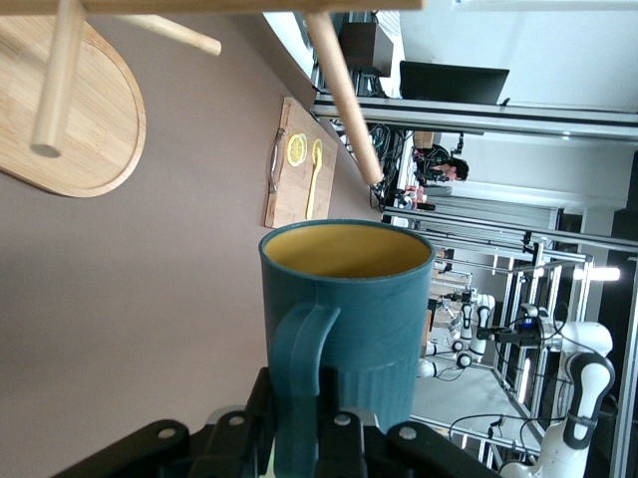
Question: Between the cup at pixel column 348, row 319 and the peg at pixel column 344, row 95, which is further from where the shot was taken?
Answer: The peg.

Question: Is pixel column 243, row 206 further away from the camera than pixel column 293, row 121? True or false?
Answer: False.

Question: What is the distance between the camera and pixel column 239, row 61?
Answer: 21.4 inches.

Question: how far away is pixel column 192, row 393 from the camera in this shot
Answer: 22.1 inches.

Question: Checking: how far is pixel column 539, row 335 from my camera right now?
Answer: 43.0 inches.

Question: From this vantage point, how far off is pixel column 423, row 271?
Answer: 5.9 inches.

